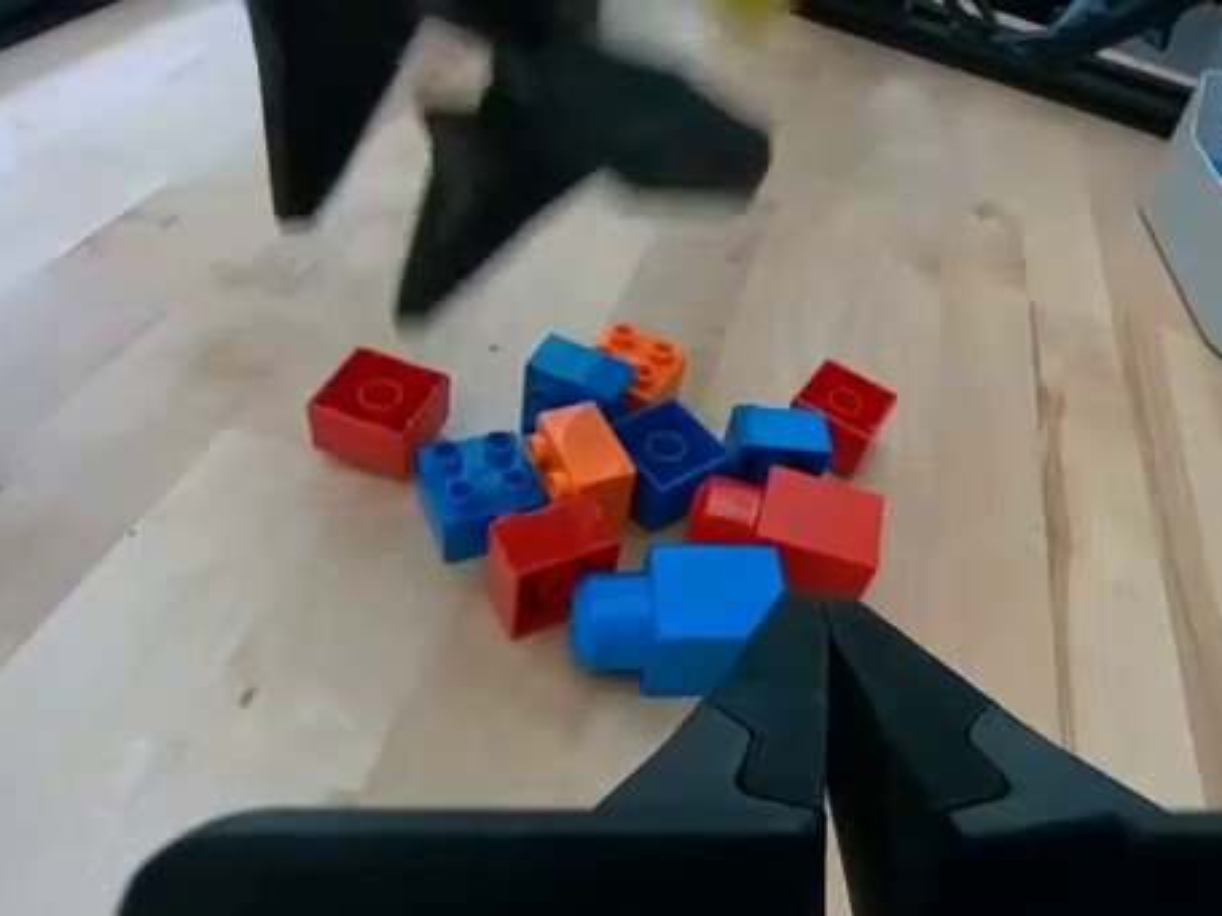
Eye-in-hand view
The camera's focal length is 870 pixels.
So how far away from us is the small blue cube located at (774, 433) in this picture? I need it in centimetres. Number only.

28.5

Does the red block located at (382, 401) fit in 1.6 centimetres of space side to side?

No.

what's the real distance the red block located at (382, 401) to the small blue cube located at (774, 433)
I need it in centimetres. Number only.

12.5

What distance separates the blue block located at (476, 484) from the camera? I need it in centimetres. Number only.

25.6

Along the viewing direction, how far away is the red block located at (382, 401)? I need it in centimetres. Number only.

27.5

